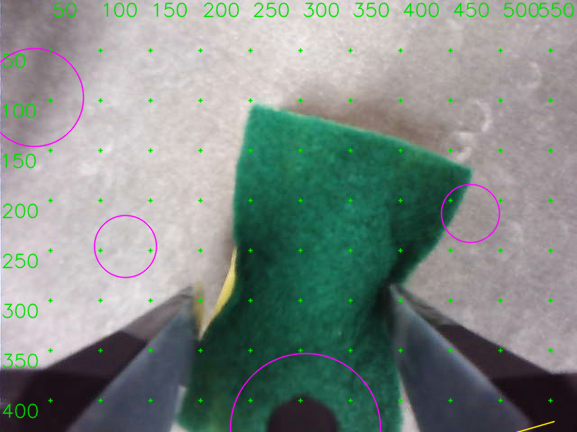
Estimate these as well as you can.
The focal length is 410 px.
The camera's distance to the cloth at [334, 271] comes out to 11.5 centimeters.
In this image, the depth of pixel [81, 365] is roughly 8.0 centimeters.
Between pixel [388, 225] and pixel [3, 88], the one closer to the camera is pixel [388, 225].
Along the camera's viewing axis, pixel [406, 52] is 14.9 centimeters out.
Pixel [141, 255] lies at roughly 15.3 centimeters from the camera.
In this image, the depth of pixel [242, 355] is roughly 12.0 centimeters.
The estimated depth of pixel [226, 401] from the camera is 11.8 centimeters.
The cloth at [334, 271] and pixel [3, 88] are 14.2 centimeters apart.
